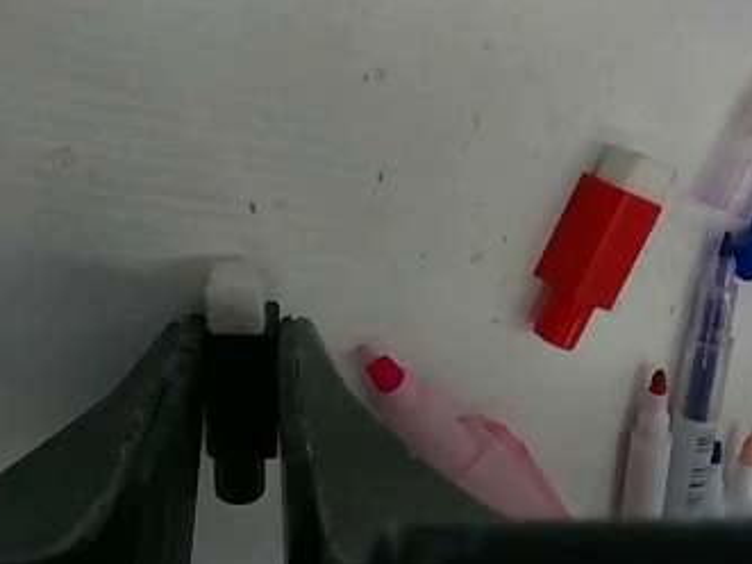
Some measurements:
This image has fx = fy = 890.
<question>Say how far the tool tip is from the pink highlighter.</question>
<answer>Around 5.9 centimeters to the pink highlighter.</answer>
